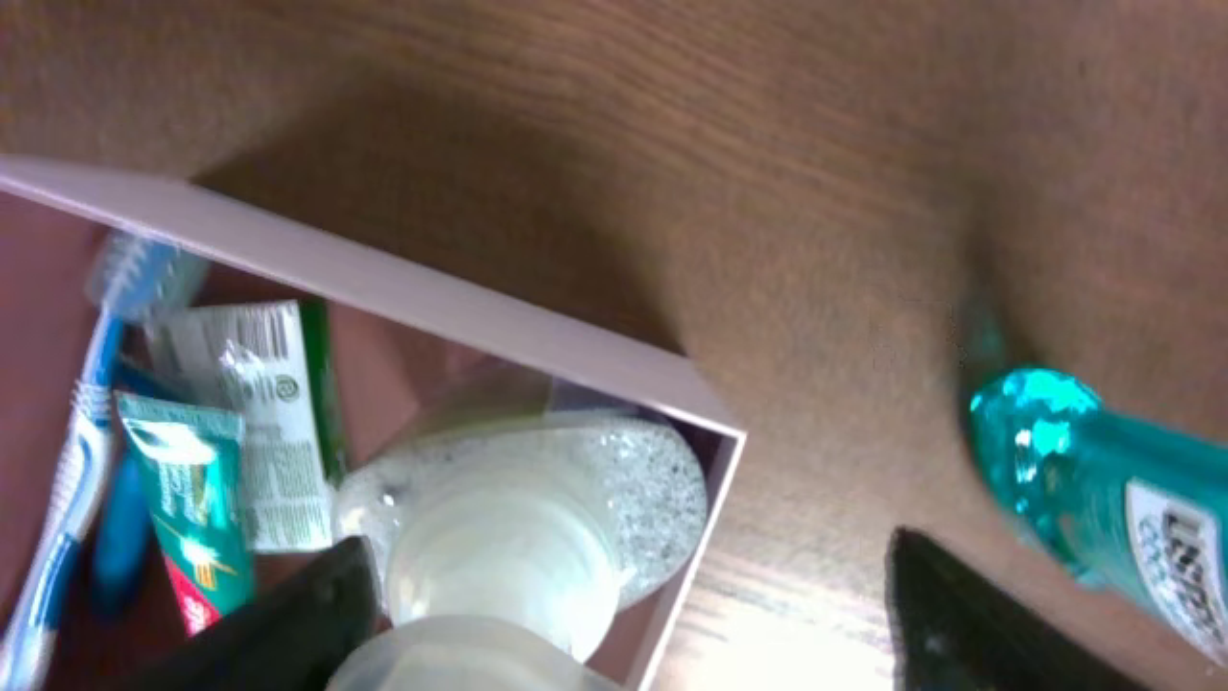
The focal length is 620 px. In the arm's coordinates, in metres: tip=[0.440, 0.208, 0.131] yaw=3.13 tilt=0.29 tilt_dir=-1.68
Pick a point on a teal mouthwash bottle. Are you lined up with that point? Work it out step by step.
Teal mouthwash bottle: pixel (1109, 486)
Where the gripper would land: (605, 527)
Error right in the picture ≈ 0.141 m
Error up in the picture ≈ -0.014 m (measured in the arm's xy plane; from this camera angle, the point appears above the landing spot)
Picture right, in the arm's axes = (cos(yaw), sin(yaw)) = (cos(3.13), sin(3.13)) = (-1.000, 0.012)
Picture up, in the arm's axes = (-sin(yaw), cos(yaw)) = (-0.012, -1.000)
Move = error right × picture right + error up × picture up = 0.141 × (-1.000, 0.012) + (-0.014) × (-0.012, -1.000) = (-0.141, 0.016) m
Goal = tip + move = (0.440, 0.208) + (-0.141, 0.016) = (0.299, 0.224) m
Distance to move = √((-0.141)² + 0.016²) = 0.142 m
Lined up (within 0.02 m)? 0.142 ≥ 0.02, so no
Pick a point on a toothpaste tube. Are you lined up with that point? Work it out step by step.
Toothpaste tube: pixel (185, 438)
Where the gripper would land: (605, 527)
Error right in the picture ≈ -0.116 m
Error up in the picture ≈ -0.002 m
Picture right, in the arm's axes = (cos(yaw), sin(yaw)) = (cos(3.13), sin(3.13)) = (-1.000, 0.012)
Picture up, in the arm's axes = (-sin(yaw), cos(yaw)) = (-0.012, -1.000)
Move = error right × picture right + error up × picture up = -0.116 × (-1.000, 0.012) + (-0.002) × (-0.012, -1.000) = (0.116, 0.001) m
Goal = tip + move = (0.440, 0.208) + (0.116, 0.001) = (0.556, 0.209) m
Distance to move = √(0.116² + 0.001²) = 0.116 m
Lined up (within 0.02 m)? 0.116 ≥ 0.02, so no
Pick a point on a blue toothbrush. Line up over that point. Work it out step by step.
Blue toothbrush: pixel (146, 277)
Where the gripper would land: (605, 527)
Error right in the picture ≈ -0.129 m
Error up in the picture ≈ 0.042 m
Picture right, in the arm's axes = (cos(yaw), sin(yaw)) = (cos(3.13), sin(3.13)) = (-1.000, 0.012)
Picture up, in the arm's axes = (-sin(yaw), cos(yaw)) = (-0.012, -1.000)
Move = error right × picture right + error up × picture up = -0.129 × (-1.000, 0.012) + 0.042 × (-0.012, -1.000) = (0.128, -0.044) m
Goal = tip + move = (0.440, 0.208) + (0.128, -0.044) = (0.568, 0.164) m
Distance to move = √(0.128² + (-0.044)²) = 0.135 m
Lined up already (within 0.02 m)? 0.135 ≥ 0.02, so no
